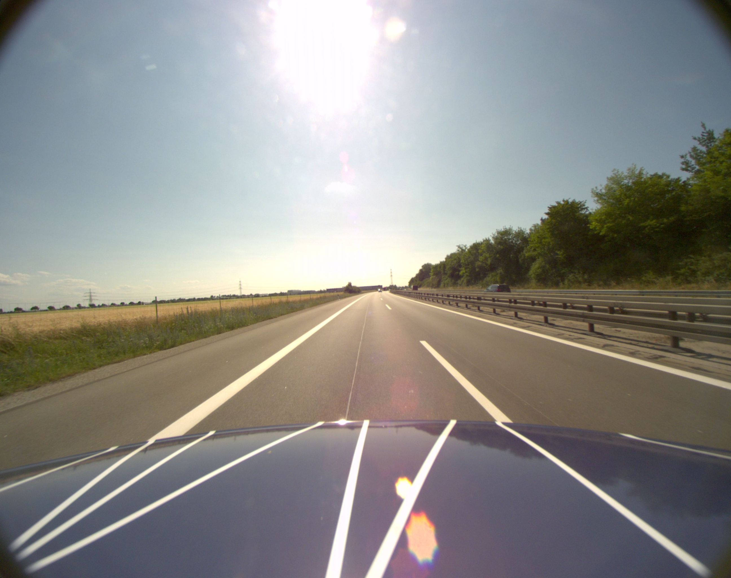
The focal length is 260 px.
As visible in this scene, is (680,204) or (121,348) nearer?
(121,348)

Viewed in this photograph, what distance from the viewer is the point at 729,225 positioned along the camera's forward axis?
1817 centimetres

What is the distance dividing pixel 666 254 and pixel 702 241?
3.15 meters

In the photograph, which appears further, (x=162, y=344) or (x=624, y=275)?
(x=624, y=275)

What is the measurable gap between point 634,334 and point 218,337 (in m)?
13.0

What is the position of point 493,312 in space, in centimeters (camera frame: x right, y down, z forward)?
(726, 120, 1474)

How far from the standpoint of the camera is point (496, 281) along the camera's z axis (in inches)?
2005

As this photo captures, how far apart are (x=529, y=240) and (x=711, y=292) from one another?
2984 centimetres

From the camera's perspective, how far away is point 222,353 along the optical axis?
7.14 metres

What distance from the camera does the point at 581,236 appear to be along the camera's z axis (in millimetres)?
31653

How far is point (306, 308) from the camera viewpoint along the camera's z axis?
2419cm

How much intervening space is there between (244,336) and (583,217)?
39632 millimetres

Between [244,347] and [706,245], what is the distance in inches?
1252

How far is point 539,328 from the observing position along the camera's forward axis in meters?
9.46

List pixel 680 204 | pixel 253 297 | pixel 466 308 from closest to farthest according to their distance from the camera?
1. pixel 466 308
2. pixel 253 297
3. pixel 680 204

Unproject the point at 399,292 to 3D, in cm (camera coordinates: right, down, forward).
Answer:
(810, 23, 6369)

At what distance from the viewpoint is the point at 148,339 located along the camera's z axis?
7946 millimetres

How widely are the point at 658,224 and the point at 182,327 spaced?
35335 mm

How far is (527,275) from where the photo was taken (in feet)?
135

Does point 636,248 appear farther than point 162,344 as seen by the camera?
Yes

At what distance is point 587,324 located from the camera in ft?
23.7

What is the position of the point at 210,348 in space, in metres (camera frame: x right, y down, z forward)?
(-4.84, 1.74, 7.95)

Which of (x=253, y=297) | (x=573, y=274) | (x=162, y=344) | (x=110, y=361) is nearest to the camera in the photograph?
(x=110, y=361)
